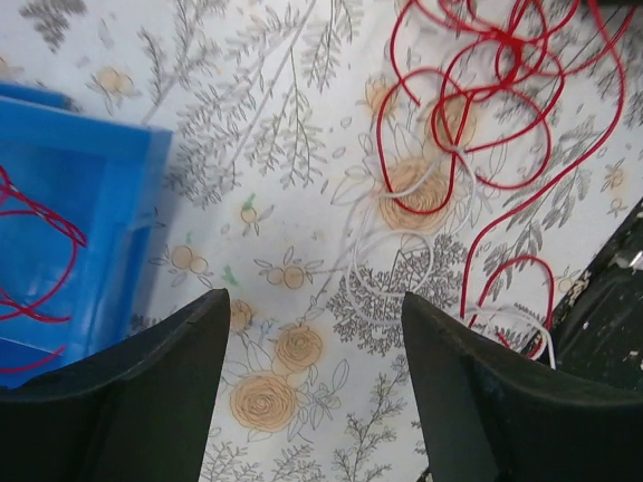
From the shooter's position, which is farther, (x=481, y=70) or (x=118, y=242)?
(x=481, y=70)

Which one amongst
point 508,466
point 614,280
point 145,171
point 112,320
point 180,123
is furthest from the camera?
point 614,280

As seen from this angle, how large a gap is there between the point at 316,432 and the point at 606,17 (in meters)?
0.274

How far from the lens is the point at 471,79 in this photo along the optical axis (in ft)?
0.727

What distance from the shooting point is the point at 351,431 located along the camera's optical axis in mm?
265

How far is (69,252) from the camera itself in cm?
22.8

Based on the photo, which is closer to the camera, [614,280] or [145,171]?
[145,171]

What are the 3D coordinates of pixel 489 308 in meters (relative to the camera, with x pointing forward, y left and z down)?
(0.251, -0.097, 0.039)

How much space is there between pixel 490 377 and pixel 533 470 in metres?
0.018

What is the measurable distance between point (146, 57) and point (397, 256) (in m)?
0.162

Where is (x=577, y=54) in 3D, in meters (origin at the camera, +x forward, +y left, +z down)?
(0.222, -0.130, -0.095)

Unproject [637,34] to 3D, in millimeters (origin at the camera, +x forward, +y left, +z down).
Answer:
(221, -160, -104)

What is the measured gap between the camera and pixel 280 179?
228 mm

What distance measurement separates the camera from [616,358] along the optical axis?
0.268 metres

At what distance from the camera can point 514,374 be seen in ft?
0.259

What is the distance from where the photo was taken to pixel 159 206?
228 mm

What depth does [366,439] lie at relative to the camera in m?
0.267

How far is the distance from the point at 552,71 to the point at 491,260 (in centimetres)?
10.2

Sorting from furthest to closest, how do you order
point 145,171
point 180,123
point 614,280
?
point 614,280 > point 180,123 > point 145,171

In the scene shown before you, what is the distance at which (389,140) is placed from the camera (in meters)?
0.227

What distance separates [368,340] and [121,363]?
0.604 feet

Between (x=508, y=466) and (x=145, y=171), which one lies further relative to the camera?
(x=145, y=171)

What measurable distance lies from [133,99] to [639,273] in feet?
0.972
